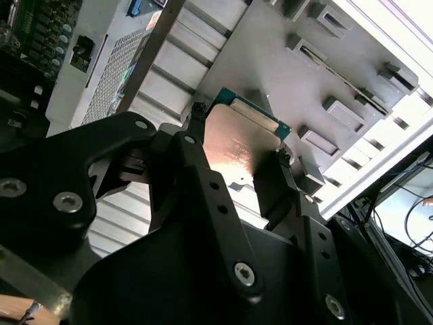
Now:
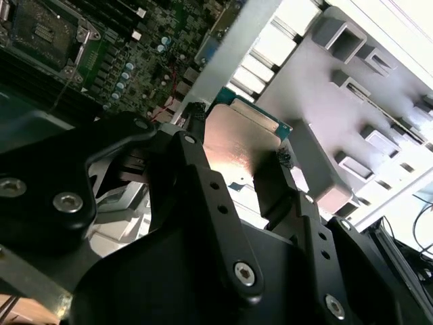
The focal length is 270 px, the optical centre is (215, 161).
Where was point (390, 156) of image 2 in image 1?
[355, 131]
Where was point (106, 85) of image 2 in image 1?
[46, 51]
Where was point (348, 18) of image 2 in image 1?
out of view
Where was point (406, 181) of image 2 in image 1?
[376, 160]
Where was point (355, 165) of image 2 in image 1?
[319, 140]
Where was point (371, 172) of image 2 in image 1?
[337, 148]
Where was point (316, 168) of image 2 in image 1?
hidden
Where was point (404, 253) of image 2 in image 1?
[397, 249]
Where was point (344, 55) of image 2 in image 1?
[292, 13]
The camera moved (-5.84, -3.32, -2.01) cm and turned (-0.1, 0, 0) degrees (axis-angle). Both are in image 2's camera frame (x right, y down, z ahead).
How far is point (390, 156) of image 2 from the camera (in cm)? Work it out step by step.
Same point in image 1: (355, 131)
Lens distortion: small
With the camera's turn undone = (355, 131) rotated by (0.1, 0, 0) degrees = (355, 131)
Disparity in x = 355 - 390 = -35 px
Pixels from centre = 355 - 215 = 140 px
Depth = (focal length * move right - pixels from centre * move ahead) / disparity = (270 * (-5.84) - 140 * (-2.01)) / (-35) = (-1576.8 - (-281.4)) / (-35) = -1295.4 / (-35) = 37.0 cm
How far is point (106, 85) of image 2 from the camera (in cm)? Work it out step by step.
Same point in image 1: (46, 51)
Lens distortion: small
With the camera's turn undone = (46, 51) rotated by (0.1, 0, 0) degrees = (46, 50)
Disparity in x = 46 - 106 = -60 px
Pixels from centre = 46 - 215 = -169 px
Depth = (focal length * move right - pixels from centre * move ahead) / disparity = (270 * (-5.84) - (-169) * (-2.01)) / (-60) = (-1576.8 - 339.69) / (-60) = -1916.49 / (-60) = 31.9 cm
